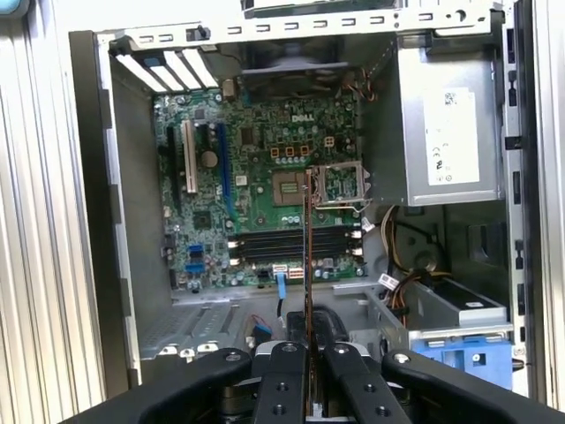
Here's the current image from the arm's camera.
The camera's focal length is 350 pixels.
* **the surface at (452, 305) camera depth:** 31.2 centimetres
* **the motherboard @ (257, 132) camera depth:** 42.7 centimetres
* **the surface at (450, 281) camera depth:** 39.0 centimetres
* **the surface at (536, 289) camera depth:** 28.0 centimetres
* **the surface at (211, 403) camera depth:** 10.0 centimetres
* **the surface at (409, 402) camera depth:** 9.8 centimetres
